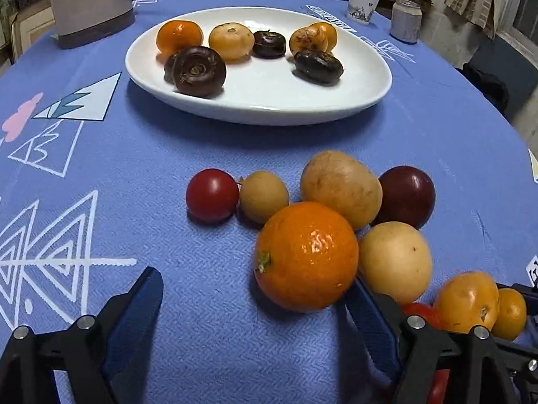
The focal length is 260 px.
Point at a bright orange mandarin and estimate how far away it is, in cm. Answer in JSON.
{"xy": [306, 252], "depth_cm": 8.9}
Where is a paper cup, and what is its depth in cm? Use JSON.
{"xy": [362, 4], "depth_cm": 38.8}
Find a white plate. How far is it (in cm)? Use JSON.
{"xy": [262, 91], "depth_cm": 20.5}
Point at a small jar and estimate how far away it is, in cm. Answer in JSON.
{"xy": [406, 14], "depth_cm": 34.3}
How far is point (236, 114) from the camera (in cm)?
14.9
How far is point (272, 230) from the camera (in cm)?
9.8
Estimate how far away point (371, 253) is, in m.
0.110
